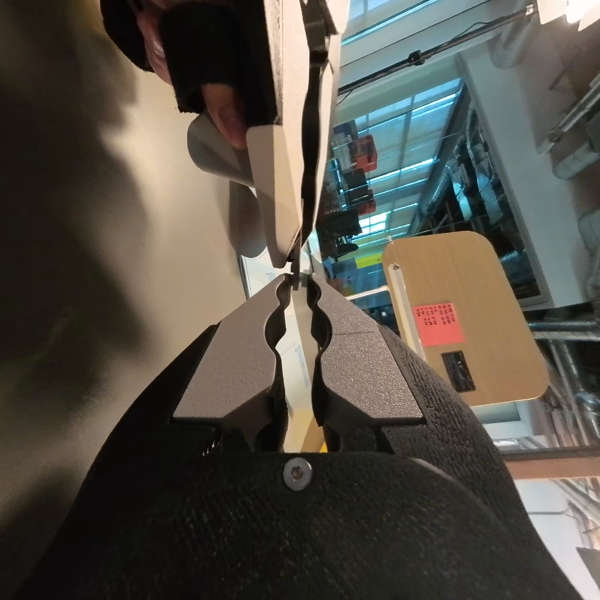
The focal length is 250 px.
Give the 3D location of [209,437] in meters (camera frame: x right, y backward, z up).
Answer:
(-0.022, -0.061, -0.033)

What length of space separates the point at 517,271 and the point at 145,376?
4547 millimetres

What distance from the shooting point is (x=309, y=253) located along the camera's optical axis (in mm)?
559

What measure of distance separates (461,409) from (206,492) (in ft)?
0.21

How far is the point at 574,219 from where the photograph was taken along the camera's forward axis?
234.8cm

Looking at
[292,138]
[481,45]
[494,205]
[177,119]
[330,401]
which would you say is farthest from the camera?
[494,205]

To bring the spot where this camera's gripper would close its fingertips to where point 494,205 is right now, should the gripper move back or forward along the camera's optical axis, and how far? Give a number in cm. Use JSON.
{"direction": "forward", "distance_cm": 319.4}

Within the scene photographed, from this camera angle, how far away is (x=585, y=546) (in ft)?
11.20

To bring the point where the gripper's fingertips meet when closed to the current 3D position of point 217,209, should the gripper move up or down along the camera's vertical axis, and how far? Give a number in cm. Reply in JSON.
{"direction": "up", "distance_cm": 6.0}

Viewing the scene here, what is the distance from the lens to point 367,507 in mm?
46

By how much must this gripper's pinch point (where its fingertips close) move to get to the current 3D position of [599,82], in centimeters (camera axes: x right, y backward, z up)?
(213.3, -164.1, 153.4)

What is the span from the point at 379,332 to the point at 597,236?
332.6 centimetres

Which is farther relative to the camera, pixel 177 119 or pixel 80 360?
pixel 177 119

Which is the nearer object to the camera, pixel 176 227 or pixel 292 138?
pixel 292 138

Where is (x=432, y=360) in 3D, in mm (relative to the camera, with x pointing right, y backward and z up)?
(241, -456, -109)

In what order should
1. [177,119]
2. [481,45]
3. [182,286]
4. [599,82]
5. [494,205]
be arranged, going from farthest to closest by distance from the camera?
[494,205] > [481,45] > [599,82] > [177,119] > [182,286]

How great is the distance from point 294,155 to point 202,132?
4.6cm

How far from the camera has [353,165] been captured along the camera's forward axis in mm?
3742

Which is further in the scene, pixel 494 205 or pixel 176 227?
pixel 494 205

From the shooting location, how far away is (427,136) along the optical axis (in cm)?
449.9

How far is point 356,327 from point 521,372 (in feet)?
1.72

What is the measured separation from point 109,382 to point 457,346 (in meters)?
0.52

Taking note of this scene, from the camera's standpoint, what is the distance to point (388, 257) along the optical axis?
0.53 metres

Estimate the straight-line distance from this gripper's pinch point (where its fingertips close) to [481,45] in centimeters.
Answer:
421.8

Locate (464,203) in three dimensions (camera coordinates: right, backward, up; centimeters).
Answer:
(271.1, -414.0, 159.1)

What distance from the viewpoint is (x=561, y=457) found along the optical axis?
2192 millimetres

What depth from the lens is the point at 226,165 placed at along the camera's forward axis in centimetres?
11.7
